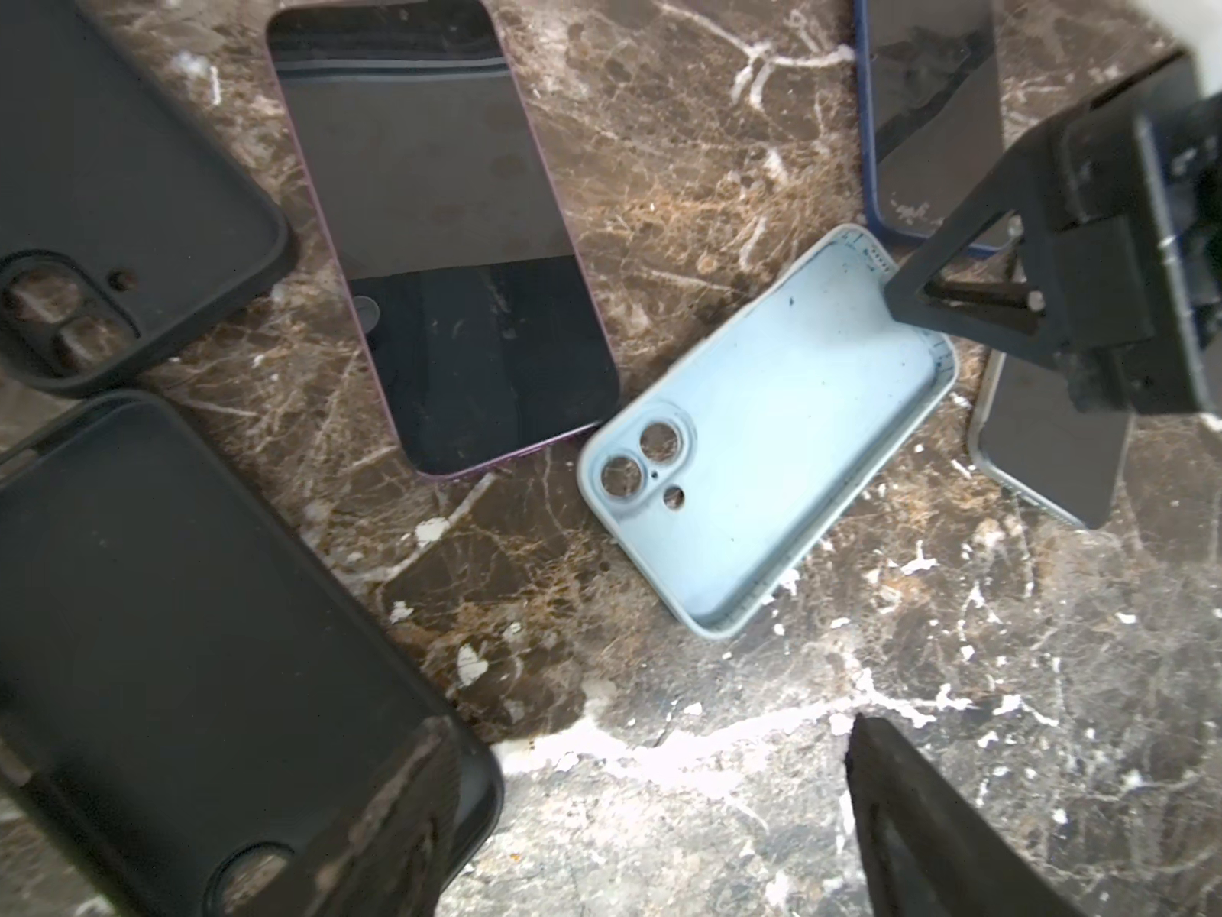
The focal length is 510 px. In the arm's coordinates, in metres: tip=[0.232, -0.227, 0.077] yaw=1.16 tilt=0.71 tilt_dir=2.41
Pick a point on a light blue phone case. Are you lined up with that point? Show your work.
Light blue phone case: pixel (795, 399)
Going straight down, the gripper lands at: (590, 680)
Offset right in the picture ≈ 0.073 m
Offset up in the picture ≈ 0.090 m
Picture right, in the arm's axes = (cos(yaw), sin(yaw)) = (cos(1.16), sin(1.16)) = (0.399, 0.917)
Picture up, in the arm's axes = (-sin(yaw), cos(yaw)) = (-0.917, 0.399)
Move = offset right · picture right + offset up · picture up = 0.073 · (0.399, 0.917) + 0.090 · (-0.917, 0.399) = (-0.053, 0.103) m
New position = tip + move = (0.232, -0.227) + (-0.053, 0.103) = (0.179, -0.124) m
Length of the move = √((-0.053)² + 0.103²) = 0.116 m
Lined up (within 0.02 m)? 0.116 ≥ 0.02, so no
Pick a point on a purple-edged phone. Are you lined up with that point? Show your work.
Purple-edged phone: pixel (434, 192)
Going straight down, the gripper lands at: (590, 680)
Offset right in the picture ≈ -0.055 m
Offset up in the picture ≈ 0.141 m
Picture right, in the arm's axes = (cos(yaw), sin(yaw)) = (cos(1.16), sin(1.16)) = (0.399, 0.917)
Picture up, in the arm's axes = (-sin(yaw), cos(yaw)) = (-0.917, 0.399)
Move = offset right · picture right + offset up · picture up = -0.055 · (0.399, 0.917) + 0.141 · (-0.917, 0.399) = (-0.151, 0.006) m
New position = tip + move = (0.232, -0.227) + (-0.151, 0.006) = (0.081, -0.221) m
Length of the move = √((-0.151)² + 0.006²) = 0.151 m
Lined up (within 0.02 m)? 0.151 ≥ 0.02, so no
